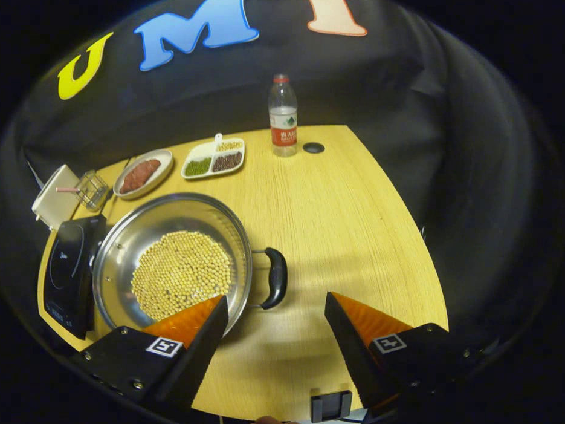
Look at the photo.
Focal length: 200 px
Between the spot at pixel (202, 173) and the spot at pixel (124, 233), the object deeper in the scene is the spot at pixel (202, 173).
From the spot at pixel (319, 305) to the spot at pixel (124, 233) it is 346 millimetres.
The Euclidean distance from the spot at pixel (202, 173) to the spot at pixel (211, 195) measures 84 millimetres.
The spot at pixel (372, 99) lies at a distance from the spot at pixel (302, 84) of about 211 millimetres.
From where the picture was taken, the spot at pixel (319, 305) is about 221 millimetres away.
Looking through the camera, the spot at pixel (211, 195) is about 379 millimetres away.
The spot at pixel (372, 99) appears at a camera distance of 435 millimetres.
From the lens, the spot at pixel (302, 84) is about 416 millimetres away.
